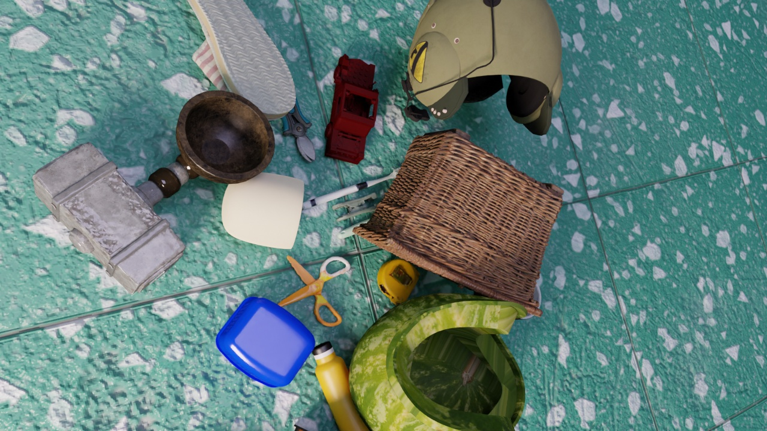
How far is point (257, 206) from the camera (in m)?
0.704
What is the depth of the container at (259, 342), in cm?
73.1
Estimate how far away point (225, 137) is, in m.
0.671
